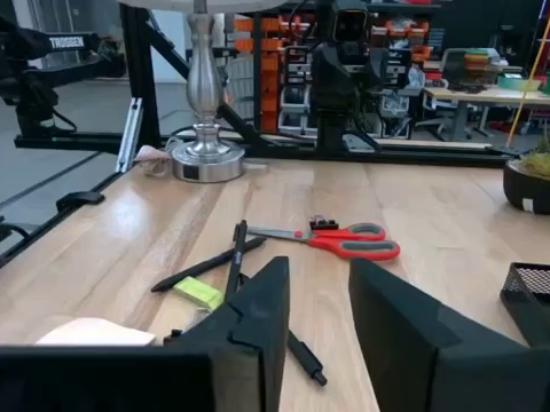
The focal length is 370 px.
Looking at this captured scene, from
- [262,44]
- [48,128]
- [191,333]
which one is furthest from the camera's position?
[262,44]

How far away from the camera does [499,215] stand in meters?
0.51

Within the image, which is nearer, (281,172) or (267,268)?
(267,268)

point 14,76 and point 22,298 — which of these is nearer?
point 22,298

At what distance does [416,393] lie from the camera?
6.4 cm

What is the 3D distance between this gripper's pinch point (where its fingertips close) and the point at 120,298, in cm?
29.3

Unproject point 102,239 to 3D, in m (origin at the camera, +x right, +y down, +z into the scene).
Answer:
(-0.203, 0.040, 0.441)

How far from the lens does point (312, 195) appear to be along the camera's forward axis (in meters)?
0.57

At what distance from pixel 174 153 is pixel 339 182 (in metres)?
0.28

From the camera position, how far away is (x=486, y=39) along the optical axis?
419.7 cm

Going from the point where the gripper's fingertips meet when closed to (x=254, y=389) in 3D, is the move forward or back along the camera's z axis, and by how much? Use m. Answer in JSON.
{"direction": "back", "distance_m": 0.055}

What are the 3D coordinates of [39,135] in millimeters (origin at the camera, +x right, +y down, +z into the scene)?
(-471, -141, 748)

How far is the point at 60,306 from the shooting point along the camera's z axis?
33.5 centimetres

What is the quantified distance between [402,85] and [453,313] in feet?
7.48

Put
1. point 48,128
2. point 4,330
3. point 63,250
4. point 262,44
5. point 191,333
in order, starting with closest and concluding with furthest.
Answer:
point 191,333 < point 4,330 < point 63,250 < point 48,128 < point 262,44

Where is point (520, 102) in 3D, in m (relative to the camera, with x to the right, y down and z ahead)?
(1.437, -0.606, 2.125)

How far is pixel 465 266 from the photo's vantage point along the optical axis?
0.40 m

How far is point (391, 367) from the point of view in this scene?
0.07m

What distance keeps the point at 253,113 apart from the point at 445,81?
1.32 m

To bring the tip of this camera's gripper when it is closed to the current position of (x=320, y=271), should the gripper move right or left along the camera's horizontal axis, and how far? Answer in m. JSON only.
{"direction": "right", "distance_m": 0.035}

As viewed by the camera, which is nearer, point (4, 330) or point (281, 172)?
point (4, 330)

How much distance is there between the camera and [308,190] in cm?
58.2

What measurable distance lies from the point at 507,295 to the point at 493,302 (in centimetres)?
1.7

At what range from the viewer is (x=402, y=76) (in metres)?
2.11

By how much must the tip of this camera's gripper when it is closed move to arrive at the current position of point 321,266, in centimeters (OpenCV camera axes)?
(3.7, 4.6, 28.9)

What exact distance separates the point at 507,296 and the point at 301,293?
0.19 meters

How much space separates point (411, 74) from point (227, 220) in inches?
78.14
